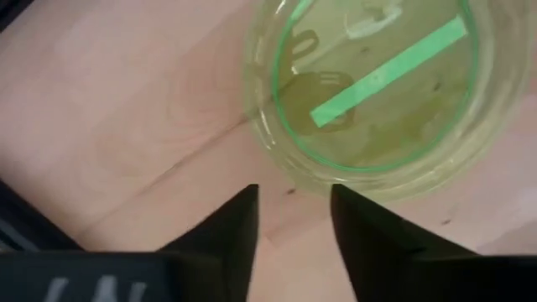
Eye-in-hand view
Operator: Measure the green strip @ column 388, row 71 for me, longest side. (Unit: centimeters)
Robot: 9.6 centimeters
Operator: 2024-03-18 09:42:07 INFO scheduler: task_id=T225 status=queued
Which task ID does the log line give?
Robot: The log line gives the task ID T225.
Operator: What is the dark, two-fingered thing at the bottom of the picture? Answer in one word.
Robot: Gripper
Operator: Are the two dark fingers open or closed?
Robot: The two fingers are open, with a gap between them.
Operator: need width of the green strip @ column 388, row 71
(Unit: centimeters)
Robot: 1.2 centimeters
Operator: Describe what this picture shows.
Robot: A round, see-through container with a green ring and a straight green strip sits on a light wooden surface. Two dark gripper fingers reach in from the bottom of the picture, with some space between them.
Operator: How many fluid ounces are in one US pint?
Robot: 16 US fluid ounces
